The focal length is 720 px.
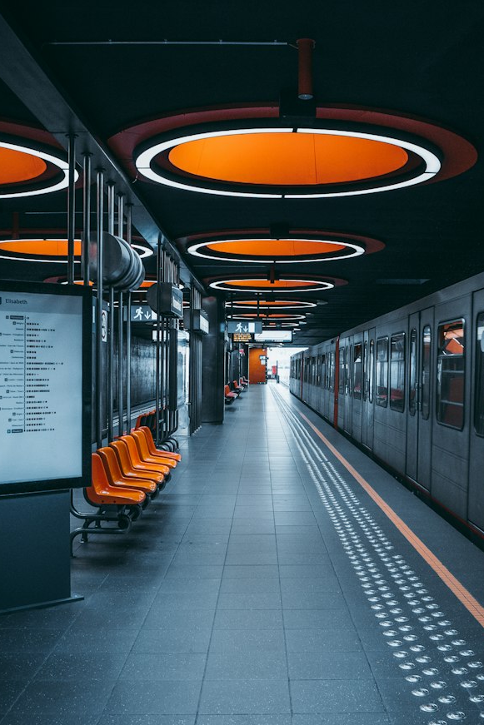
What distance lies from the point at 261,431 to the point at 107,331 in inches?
457

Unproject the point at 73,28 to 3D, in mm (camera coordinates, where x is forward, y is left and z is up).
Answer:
(4672, 1066, 2128)

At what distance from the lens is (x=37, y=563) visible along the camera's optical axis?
4867 millimetres

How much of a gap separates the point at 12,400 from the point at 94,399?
3436 mm

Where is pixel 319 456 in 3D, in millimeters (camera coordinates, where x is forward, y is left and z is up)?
(13971, -1512, -1823)

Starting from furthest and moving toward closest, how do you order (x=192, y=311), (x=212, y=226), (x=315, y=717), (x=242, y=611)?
1. (x=192, y=311)
2. (x=212, y=226)
3. (x=242, y=611)
4. (x=315, y=717)

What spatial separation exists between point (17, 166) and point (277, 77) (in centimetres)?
424

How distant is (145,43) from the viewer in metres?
4.82

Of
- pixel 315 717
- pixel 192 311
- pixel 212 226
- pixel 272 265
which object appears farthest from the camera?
pixel 192 311

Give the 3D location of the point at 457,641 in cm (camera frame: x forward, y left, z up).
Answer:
(409, -124, -160)

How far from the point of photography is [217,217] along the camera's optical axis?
34.7 ft

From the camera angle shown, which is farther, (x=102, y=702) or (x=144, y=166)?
(x=144, y=166)

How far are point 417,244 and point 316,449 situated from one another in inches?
202

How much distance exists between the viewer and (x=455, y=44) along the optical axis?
15.6 feet

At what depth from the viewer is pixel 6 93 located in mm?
5987

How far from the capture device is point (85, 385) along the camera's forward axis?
511 centimetres

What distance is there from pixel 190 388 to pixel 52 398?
47.7 ft

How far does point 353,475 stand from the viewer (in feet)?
36.6

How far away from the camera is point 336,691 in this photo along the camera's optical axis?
3.50 m

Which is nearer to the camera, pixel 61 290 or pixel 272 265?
pixel 61 290

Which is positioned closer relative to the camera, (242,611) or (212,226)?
(242,611)

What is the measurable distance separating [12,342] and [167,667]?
2.23 m

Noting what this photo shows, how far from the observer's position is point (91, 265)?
7.46 meters
